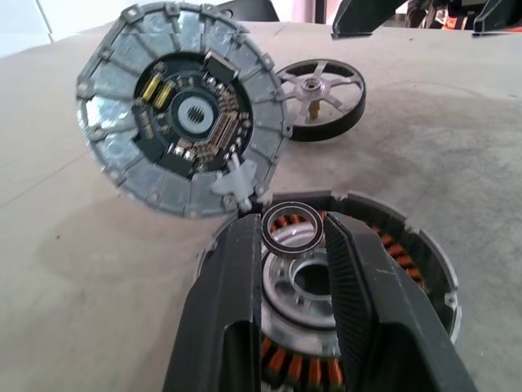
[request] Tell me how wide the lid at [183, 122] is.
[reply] Roughly 8.5 cm.
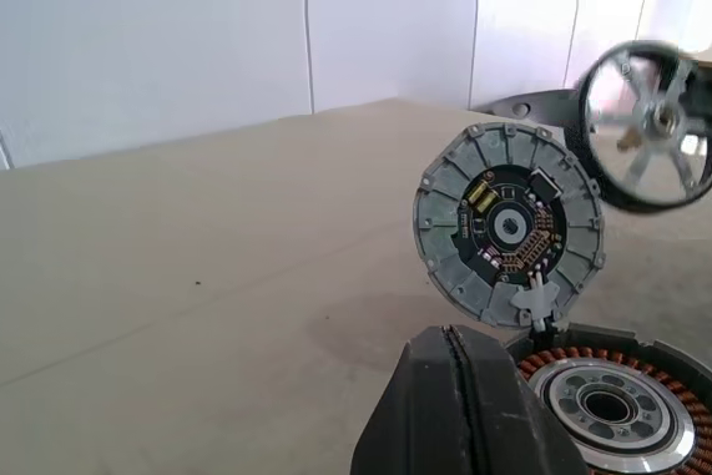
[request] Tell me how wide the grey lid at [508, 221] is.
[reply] Roughly 8.4 cm.
